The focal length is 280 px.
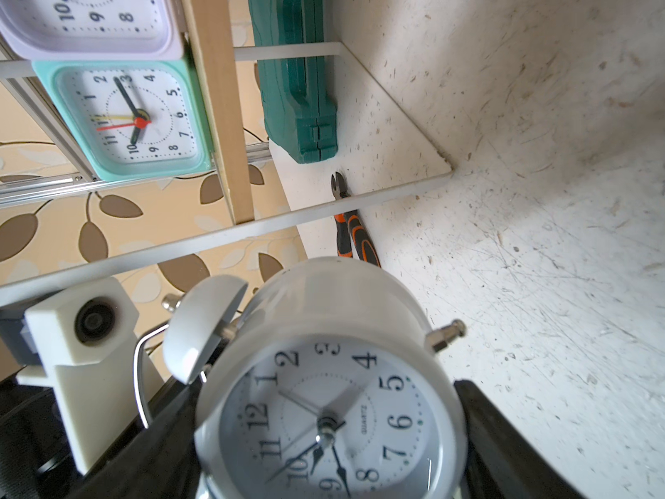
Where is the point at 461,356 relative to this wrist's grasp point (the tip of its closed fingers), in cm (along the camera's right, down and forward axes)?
(11.8, 4.0, 16.0)

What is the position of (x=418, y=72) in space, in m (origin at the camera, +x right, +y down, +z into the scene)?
(0.067, -0.129, 0.219)

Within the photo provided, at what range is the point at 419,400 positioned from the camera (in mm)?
75

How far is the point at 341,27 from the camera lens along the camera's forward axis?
11.52 inches

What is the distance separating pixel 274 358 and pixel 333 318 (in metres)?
0.02

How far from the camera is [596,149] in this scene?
0.14 m

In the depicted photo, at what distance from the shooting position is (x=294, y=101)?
0.34m

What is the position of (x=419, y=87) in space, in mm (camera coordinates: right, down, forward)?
(68, -119, 222)

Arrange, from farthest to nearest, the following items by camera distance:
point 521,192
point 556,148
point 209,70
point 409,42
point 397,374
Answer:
1. point 409,42
2. point 521,192
3. point 556,148
4. point 209,70
5. point 397,374

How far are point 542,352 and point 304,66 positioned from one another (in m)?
0.35

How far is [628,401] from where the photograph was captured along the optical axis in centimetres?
15.2

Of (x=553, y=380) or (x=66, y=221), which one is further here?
(x=66, y=221)

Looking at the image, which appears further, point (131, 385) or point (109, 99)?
point (131, 385)

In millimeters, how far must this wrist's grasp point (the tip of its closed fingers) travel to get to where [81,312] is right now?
123

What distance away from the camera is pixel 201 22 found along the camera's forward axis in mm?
86

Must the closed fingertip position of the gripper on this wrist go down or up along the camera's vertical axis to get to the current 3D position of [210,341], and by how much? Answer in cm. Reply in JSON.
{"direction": "up", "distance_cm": 1.9}

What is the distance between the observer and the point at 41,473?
166 millimetres

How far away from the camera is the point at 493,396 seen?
234mm

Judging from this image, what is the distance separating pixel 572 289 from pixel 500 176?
7.3cm

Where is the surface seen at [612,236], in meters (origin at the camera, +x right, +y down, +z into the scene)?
(0.135, -0.006, 0.139)

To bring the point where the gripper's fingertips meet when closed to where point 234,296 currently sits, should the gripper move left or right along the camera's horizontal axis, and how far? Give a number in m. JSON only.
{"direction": "left", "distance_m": 0.034}

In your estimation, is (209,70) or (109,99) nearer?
(209,70)

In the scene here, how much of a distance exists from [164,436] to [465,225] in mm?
213

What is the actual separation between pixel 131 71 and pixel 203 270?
1.983ft

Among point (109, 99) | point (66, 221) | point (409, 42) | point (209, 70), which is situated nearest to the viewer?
point (209, 70)

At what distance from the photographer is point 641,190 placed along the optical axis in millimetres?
126

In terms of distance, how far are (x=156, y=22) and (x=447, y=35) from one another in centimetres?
17.7
